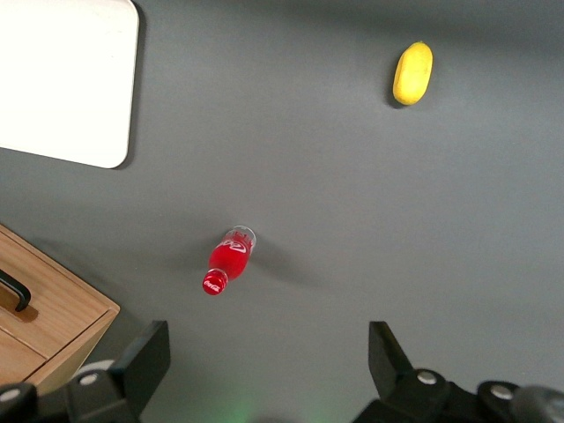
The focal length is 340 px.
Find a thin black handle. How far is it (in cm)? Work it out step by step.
Position in the image: (6, 279)
Edges: (8, 274), (26, 307)
Size in pixels = √((26 − 8)² + (307 − 274)²) = 38 px
Real size ≈ 5.7 cm
Distance from the camera = focal length × real size ÷ size in pixels = 340 × 5.7 ÷ 38 = 51.0 cm
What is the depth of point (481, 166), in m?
0.57
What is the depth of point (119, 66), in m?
0.55
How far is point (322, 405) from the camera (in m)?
0.67
